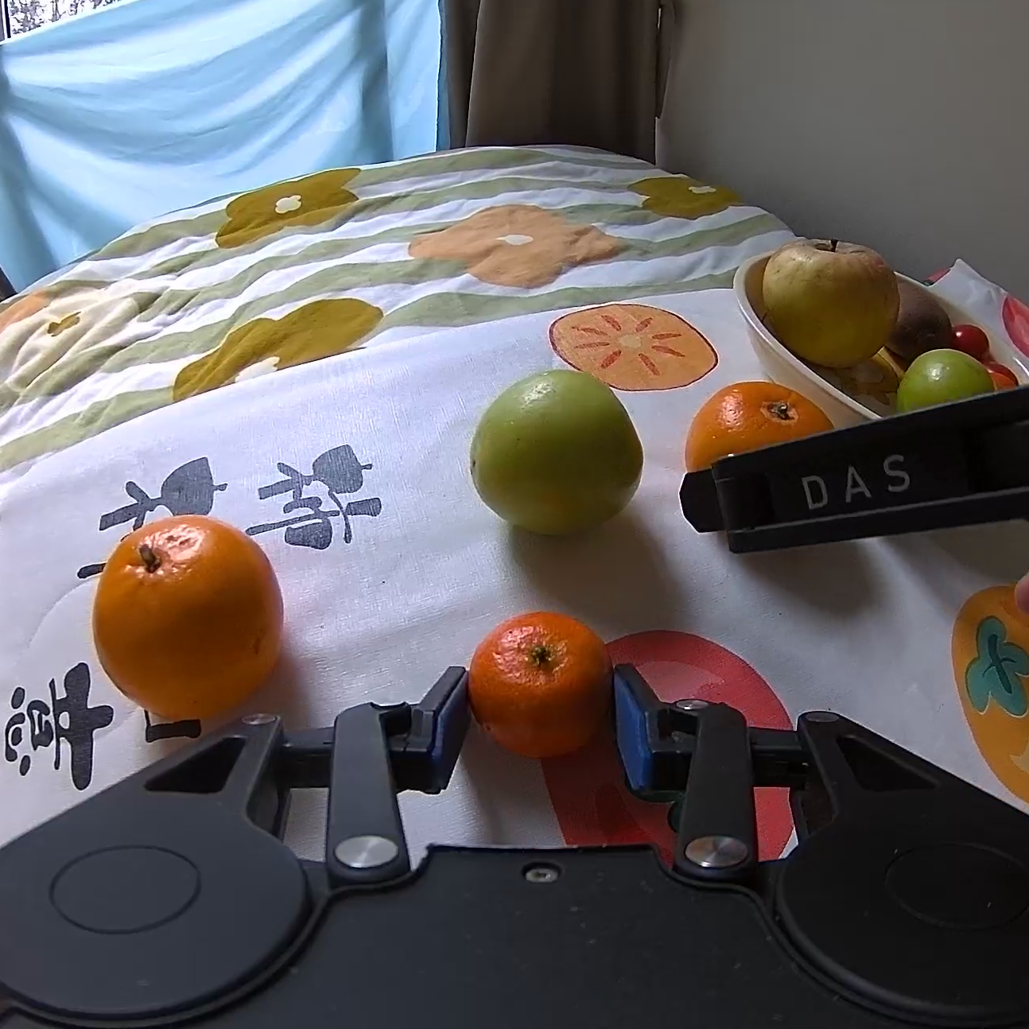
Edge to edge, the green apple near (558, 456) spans 5.3 centimeters.
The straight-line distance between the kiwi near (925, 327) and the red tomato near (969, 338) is 4.2 centimeters.
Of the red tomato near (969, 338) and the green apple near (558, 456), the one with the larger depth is the red tomato.
